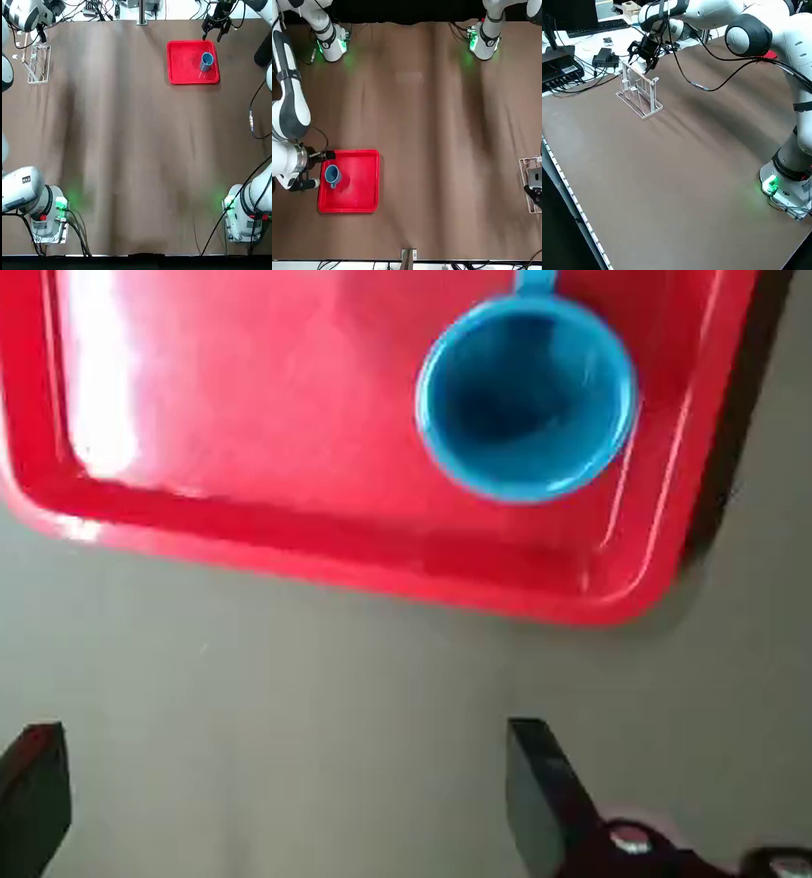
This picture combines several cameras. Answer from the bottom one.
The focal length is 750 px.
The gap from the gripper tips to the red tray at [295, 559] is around 21 cm.
